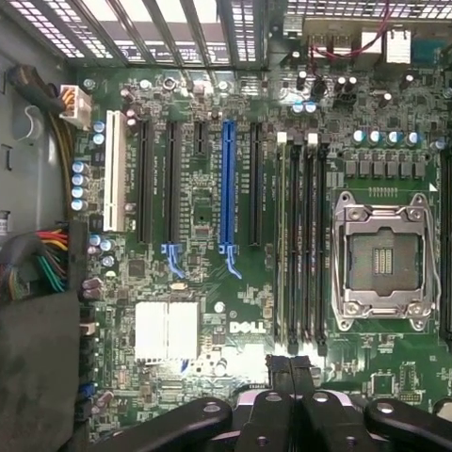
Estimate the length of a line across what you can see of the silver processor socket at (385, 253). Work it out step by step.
Actual size ≈ 8.4 cm
Opposite edges: (385, 205), (385, 317)
Apparent size = 317 - 205 = 112 px
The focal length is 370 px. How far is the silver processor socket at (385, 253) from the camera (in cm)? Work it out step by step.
Distance = focal length × actual size / apparent size = 370 × 8.4 / 112 = 27.8 cm
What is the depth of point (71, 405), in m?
0.24
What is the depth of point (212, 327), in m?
0.28
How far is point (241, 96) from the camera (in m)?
0.28
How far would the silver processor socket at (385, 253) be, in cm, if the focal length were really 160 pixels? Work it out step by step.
Distance = focal length × actual size / apparent size = 160 × 8.4 / 112 = 12.0 cm
